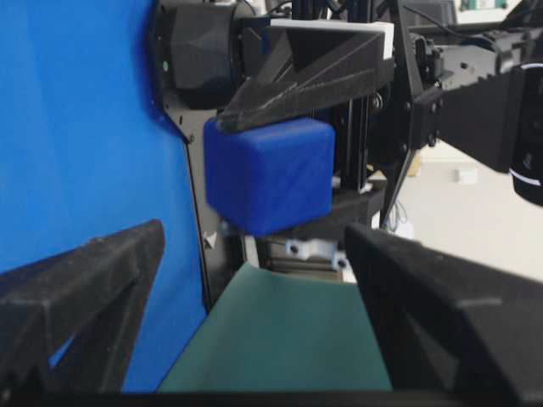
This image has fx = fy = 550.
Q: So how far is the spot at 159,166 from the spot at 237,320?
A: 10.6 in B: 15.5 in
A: A
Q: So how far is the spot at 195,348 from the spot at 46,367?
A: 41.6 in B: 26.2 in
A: B
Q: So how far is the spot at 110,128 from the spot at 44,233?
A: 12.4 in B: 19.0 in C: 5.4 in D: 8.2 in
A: C
